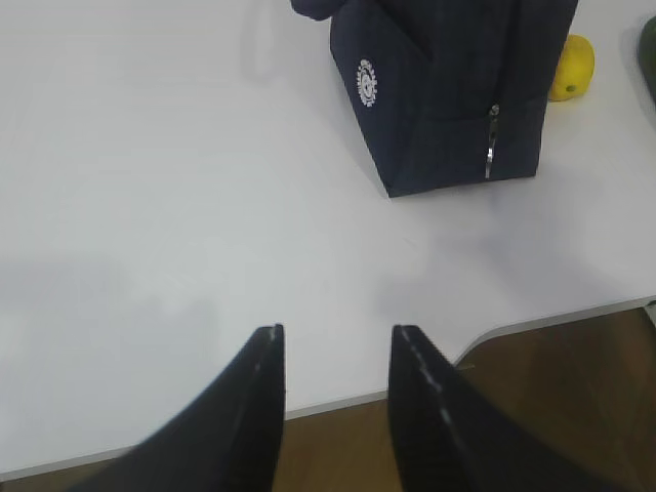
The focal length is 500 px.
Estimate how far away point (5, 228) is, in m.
0.411
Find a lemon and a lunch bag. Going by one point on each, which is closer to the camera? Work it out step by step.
Lemon: pixel (573, 69), depth ≈ 45.2 cm
Lunch bag: pixel (451, 92), depth ≈ 32.6 cm
Comparison: 32.6 < 45.2
Closer: lunch bag
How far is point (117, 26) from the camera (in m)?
0.553
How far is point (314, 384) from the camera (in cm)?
34.2
